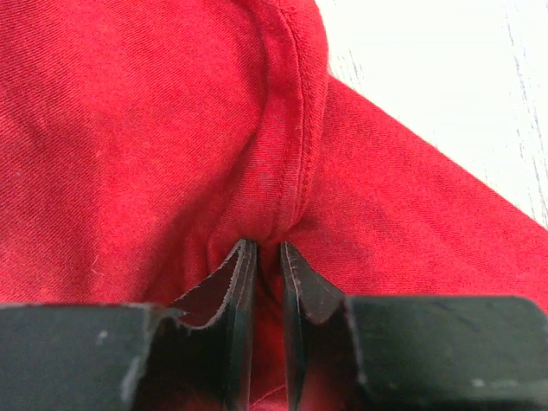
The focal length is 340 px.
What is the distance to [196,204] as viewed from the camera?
13.9 centimetres

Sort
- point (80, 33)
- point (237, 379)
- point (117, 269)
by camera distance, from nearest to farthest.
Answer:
point (237, 379) < point (80, 33) < point (117, 269)

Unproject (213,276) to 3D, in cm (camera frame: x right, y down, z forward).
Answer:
(-1.8, 2.1, 10.1)

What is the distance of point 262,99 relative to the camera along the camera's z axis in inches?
5.10

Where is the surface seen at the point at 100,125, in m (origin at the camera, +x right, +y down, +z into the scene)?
(-0.065, -0.030, 0.126)

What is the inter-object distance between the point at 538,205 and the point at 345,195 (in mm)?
80

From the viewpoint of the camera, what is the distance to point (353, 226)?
137 mm

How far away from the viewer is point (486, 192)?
133mm

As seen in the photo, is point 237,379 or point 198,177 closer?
point 237,379

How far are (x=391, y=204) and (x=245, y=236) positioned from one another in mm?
61

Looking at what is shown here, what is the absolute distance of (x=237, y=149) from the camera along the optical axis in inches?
5.27

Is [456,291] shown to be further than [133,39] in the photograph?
Yes

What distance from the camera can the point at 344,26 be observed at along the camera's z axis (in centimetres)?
12.8

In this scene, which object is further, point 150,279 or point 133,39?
point 150,279

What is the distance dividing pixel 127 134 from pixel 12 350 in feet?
0.364

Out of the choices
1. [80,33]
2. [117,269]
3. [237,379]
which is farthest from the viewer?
[117,269]

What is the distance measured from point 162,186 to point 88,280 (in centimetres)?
5.1

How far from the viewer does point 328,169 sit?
0.133 meters

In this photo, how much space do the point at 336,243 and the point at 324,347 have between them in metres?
0.095

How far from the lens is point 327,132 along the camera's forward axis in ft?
0.431

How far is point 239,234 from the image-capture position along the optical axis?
0.141 metres

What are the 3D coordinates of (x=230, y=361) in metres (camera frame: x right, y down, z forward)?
(-0.008, 0.028, 0.061)

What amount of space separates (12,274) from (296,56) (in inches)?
5.34
